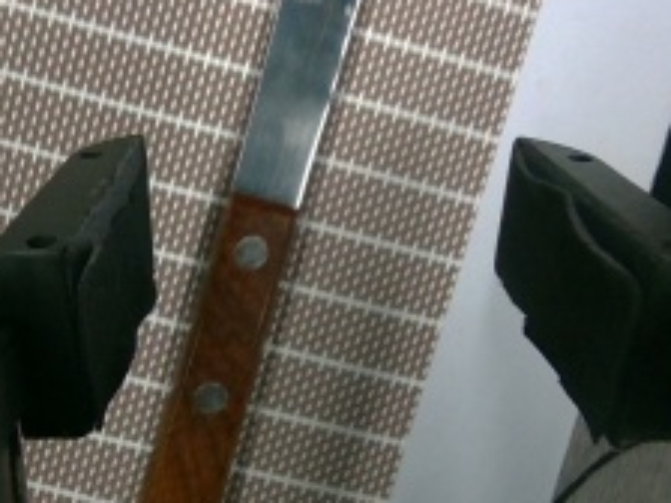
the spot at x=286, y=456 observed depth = 133 millimeters
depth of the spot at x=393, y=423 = 135 millimeters
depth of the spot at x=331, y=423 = 133 millimeters
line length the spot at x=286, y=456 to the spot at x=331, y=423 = 11 millimeters
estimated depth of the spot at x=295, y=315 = 129 millimeters
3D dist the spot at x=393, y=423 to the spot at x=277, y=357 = 27 millimeters
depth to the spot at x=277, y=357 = 130 millimeters
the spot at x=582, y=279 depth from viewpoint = 84 millimeters
